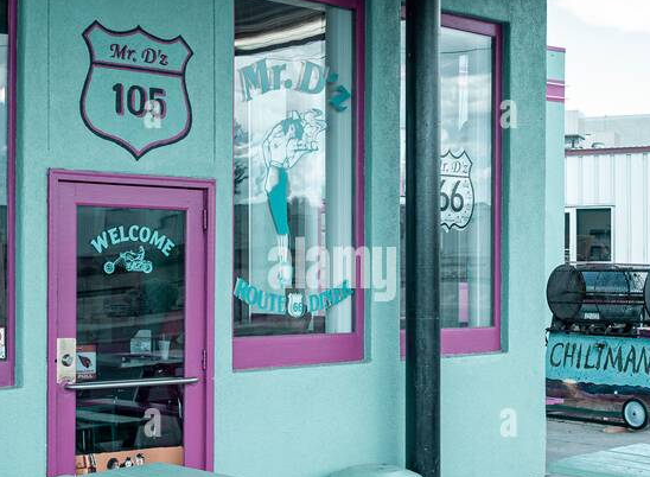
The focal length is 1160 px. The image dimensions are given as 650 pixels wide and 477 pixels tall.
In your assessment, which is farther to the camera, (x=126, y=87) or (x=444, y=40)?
(x=444, y=40)

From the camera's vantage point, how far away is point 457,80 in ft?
28.8

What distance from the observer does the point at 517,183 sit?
888 centimetres

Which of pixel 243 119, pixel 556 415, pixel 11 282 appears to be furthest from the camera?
pixel 556 415

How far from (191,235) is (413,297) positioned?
159 centimetres

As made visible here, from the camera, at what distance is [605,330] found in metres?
12.4

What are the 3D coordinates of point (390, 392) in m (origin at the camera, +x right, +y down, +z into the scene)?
(0.45, 1.05, 7.91)

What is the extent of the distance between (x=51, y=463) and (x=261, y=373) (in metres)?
1.49

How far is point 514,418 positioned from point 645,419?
3596 millimetres

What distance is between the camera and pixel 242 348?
7199mm

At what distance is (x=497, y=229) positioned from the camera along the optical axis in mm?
8811

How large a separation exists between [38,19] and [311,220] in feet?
7.62

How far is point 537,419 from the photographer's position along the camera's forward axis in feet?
29.4

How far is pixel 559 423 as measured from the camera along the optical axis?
40.8 ft

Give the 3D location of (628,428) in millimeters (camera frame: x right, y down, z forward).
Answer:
(3125, 1963, 11859)

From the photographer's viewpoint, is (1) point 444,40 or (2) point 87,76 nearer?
(2) point 87,76

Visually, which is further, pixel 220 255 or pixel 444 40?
pixel 444 40

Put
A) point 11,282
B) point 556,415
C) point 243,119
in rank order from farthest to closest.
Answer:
1. point 556,415
2. point 243,119
3. point 11,282

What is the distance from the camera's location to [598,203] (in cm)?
3234

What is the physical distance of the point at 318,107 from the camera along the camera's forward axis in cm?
786

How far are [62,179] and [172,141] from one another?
0.79 meters

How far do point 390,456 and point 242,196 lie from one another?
2.07 metres

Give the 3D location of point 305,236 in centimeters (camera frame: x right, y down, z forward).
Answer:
(-13, -1, 774)
